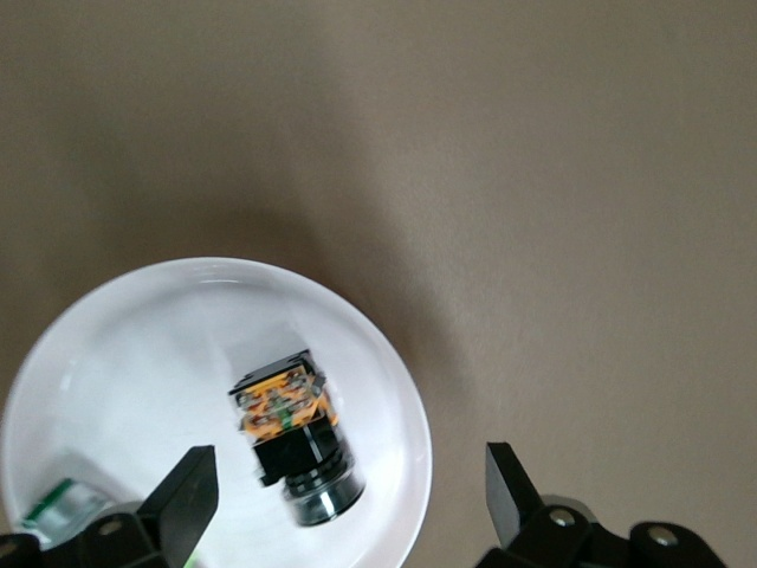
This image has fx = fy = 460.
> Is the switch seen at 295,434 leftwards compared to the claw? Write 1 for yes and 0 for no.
1
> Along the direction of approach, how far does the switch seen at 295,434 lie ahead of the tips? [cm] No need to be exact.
2 cm
